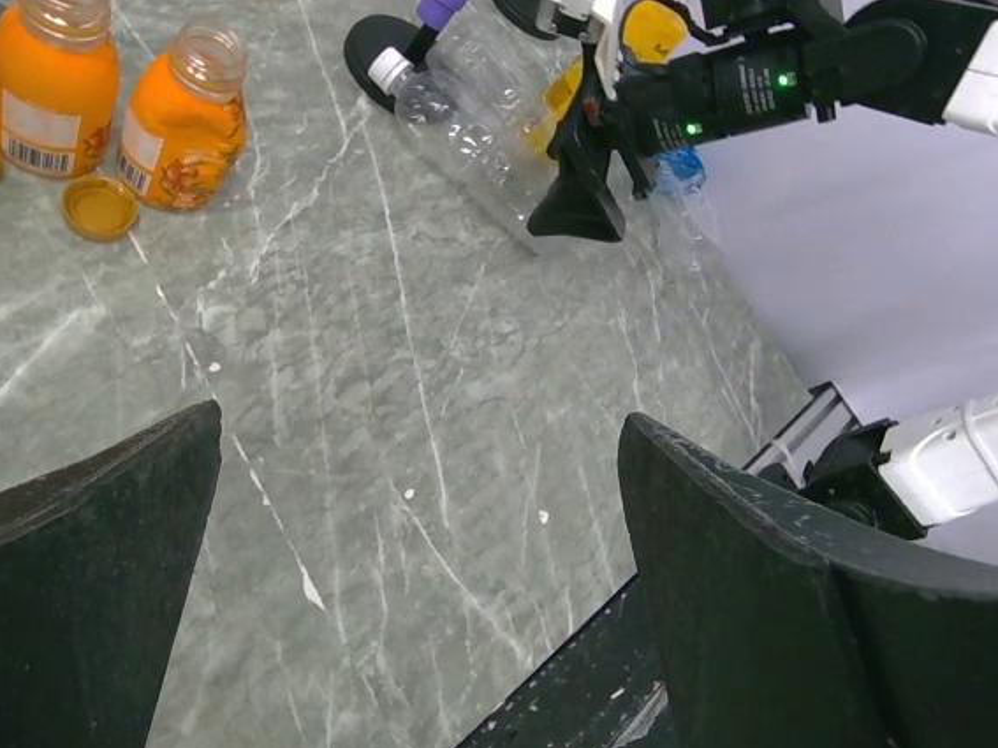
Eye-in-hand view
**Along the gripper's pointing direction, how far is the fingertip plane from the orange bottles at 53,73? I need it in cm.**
Roughly 24.1 centimeters ahead of the tips.

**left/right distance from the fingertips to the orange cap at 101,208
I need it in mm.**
My estimate is 204 millimeters left.

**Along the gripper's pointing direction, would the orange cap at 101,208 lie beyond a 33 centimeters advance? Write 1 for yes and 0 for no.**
0

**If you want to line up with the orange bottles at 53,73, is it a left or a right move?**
Left for the orange bottles at 53,73.

